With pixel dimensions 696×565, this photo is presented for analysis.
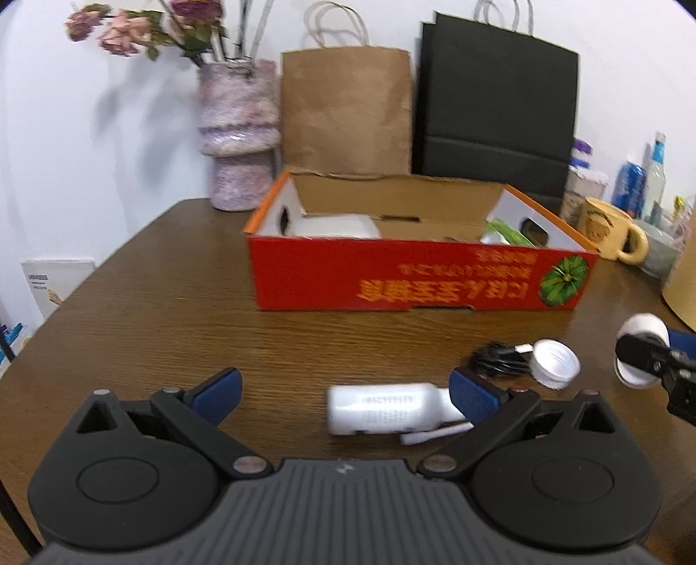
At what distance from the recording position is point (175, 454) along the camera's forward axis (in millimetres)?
56

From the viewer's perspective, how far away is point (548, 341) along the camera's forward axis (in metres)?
0.221

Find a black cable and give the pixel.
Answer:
(498, 363)

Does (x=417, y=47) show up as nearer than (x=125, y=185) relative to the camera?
Yes

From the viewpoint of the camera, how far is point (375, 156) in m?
0.469

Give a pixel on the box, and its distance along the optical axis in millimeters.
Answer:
(413, 278), 256 millimeters

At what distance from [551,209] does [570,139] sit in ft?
0.412

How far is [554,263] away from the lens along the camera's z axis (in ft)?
0.821

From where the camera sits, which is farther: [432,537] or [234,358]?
[234,358]

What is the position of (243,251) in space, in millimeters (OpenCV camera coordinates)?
(-123, -46, 372)

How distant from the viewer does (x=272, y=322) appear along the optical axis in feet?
0.861

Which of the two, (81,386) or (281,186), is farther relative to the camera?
(281,186)

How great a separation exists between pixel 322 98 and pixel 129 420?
1.635ft

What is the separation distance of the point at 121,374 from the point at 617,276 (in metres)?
0.604

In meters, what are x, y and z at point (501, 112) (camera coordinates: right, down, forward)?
(0.228, -0.261, 0.386)

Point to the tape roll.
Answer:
(642,330)

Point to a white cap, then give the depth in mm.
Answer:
(555,363), 202 mm

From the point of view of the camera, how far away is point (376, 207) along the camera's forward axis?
0.455 metres

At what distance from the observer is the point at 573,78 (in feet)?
1.086

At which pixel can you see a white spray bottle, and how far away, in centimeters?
[383, 413], 16.2 centimeters

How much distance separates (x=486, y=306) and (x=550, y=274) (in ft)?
0.229

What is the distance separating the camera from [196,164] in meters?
0.550
